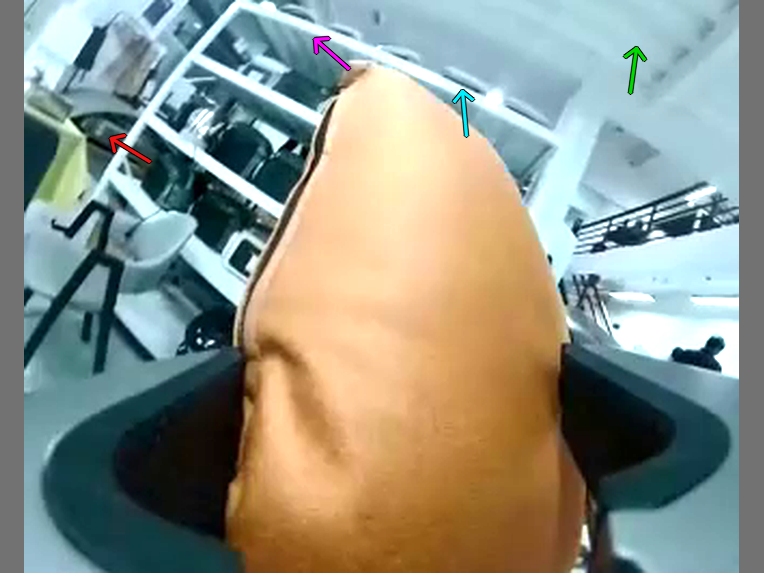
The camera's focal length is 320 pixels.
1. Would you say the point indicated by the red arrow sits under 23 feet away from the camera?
yes
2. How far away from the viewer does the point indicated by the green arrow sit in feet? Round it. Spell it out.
four feet
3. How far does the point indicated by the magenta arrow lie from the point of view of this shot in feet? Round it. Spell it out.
four feet
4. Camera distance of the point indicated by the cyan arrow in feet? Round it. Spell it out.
four feet
